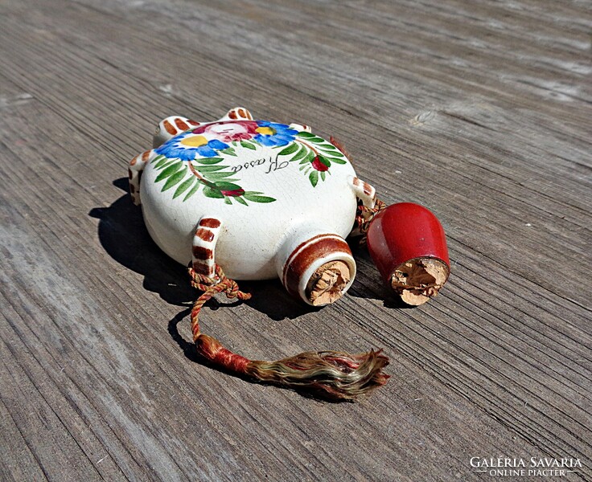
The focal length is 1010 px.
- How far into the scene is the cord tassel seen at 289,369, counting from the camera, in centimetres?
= 30.8
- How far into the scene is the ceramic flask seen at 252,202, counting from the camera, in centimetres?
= 33.1
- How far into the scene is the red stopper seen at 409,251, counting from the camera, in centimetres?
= 32.8
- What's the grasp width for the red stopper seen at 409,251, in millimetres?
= 25
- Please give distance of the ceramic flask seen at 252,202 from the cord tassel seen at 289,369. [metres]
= 0.058
